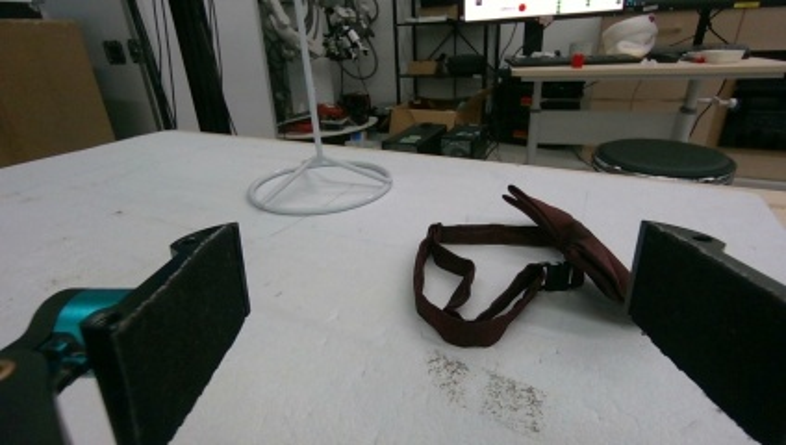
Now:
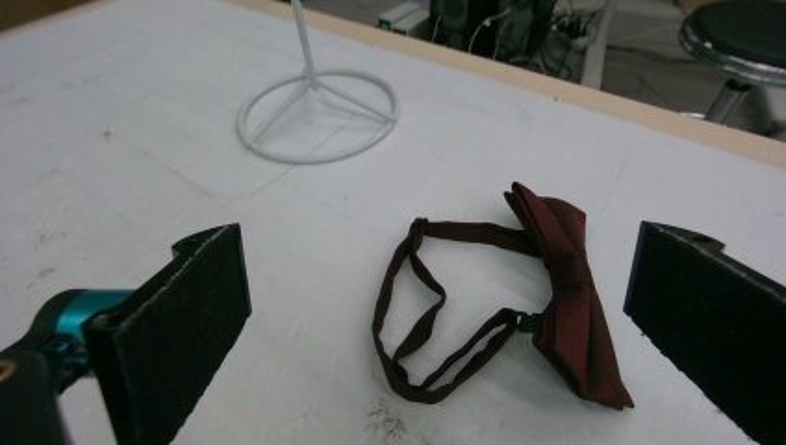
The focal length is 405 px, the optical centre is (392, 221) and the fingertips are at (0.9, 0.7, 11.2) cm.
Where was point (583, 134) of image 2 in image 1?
[548, 180]
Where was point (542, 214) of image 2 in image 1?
[539, 201]
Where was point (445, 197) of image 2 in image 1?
[450, 220]
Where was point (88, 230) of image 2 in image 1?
[104, 272]
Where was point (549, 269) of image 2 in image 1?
[557, 245]
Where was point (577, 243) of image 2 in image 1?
[573, 220]
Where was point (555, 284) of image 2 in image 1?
[566, 248]
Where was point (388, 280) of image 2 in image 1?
[419, 264]
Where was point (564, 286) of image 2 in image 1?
[574, 239]
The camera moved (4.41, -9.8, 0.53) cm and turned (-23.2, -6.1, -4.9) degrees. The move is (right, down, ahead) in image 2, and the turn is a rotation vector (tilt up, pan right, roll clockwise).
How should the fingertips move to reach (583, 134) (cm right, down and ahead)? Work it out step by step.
Match in image 1: (548, 180)
Lens distortion: small
Without the rotation = (548, 180) rotated by (23.2, 6.1, 4.9) degrees = (637, 9)
Disparity in y = 9 - 134 = -125 px
Pixels from centre = 9 - 221 = -212 px
Depth = (focal length * move down - pixels from centre * move ahead) / disparity = (405 * (-9.8) - (-212) * 0.53) / (-125) = (-3969 - (-112.36)) / (-125) = -3856.64 / (-125) = 30.9 cm
Right of the camera = (x - centre x) * depth / focal length = (583 - 392) * 30.9 / 405 = 14.6 cm
Down from the camera = (y - centre y) * depth / focal length = (134 - 221) * 30.9 / 405 = -6.6 cm
From the fingertips = (right, down, depth) - fingertips = (14.6, -6.6, 30.9) - (0.9, 0.7, 11.2) = (13.7, -7.3, 19.7) cm
Would the fingertips close on that exact spot? no
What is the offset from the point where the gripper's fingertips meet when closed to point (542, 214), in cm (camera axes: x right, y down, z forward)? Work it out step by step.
Match in image 1: (539, 201)
Lens distortion: small
Without the rotation = (539, 201) rotated by (23.2, 6.1, 4.9) degrees = (619, 35)
Disparity in y = 35 - 214 = -179 px
Pixels from centre = 35 - 221 = -186 px
Depth = (focal length * move down - pixels from centre * move ahead) / disparity = (405 * (-9.8) - (-186) * 0.53) / (-179) = (-3969 - (-98.58)) / (-179) = -3870.42 / (-179) = 21.6 cm
Right of the camera = (x - centre x) * depth / focal length = (542 - 392) * 21.6 / 405 = 8.0 cm
Down from the camera = (y - centre y) * depth / focal length = (214 - 221) * 21.6 / 405 = -0.4 cm
From the fingertips = (right, down, depth) - fingertips = (8.0, -0.4, 21.6) - (0.9, 0.7, 11.2) = (7.1, -1.1, 10.4) cm
Would the fingertips close on that exact spot? no
